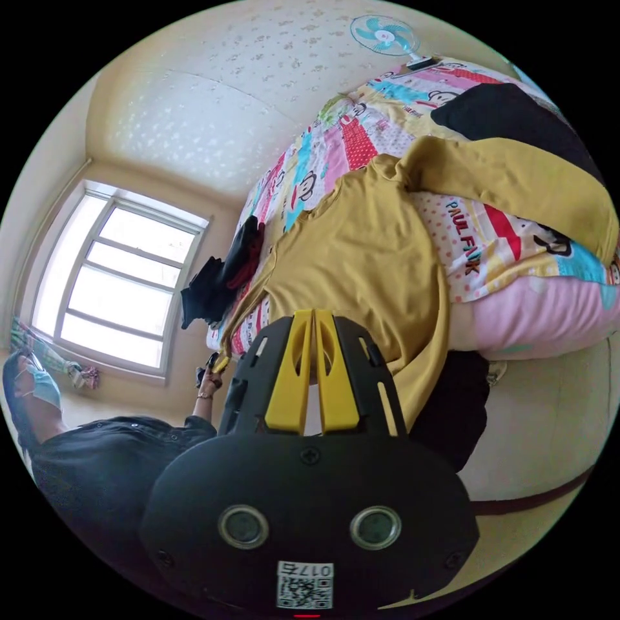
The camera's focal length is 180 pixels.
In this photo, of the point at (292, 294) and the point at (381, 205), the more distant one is the point at (292, 294).
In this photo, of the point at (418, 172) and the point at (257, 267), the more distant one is the point at (257, 267).
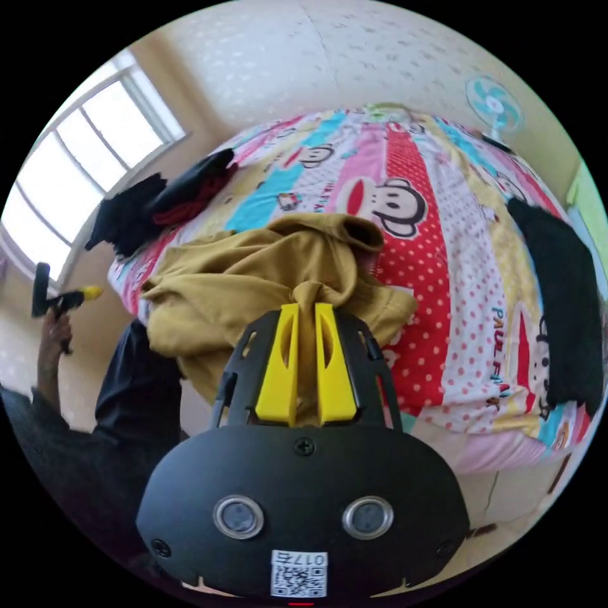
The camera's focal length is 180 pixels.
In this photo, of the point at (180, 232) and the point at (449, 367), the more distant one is the point at (180, 232).
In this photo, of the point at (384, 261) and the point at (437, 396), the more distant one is the point at (384, 261).
